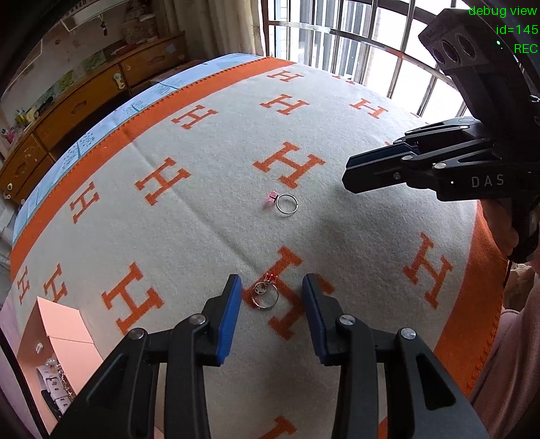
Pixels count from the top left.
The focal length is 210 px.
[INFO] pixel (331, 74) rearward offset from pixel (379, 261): 15.6 centimetres
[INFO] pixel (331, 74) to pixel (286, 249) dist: 34.4 centimetres
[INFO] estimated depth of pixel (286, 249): 13.8 centimetres
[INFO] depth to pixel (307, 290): 10.6 centimetres
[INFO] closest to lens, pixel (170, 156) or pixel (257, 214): pixel (257, 214)
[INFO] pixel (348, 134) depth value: 19.6 centimetres
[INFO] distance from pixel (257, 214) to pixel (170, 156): 11.8 centimetres
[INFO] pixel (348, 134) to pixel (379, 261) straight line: 14.0 centimetres
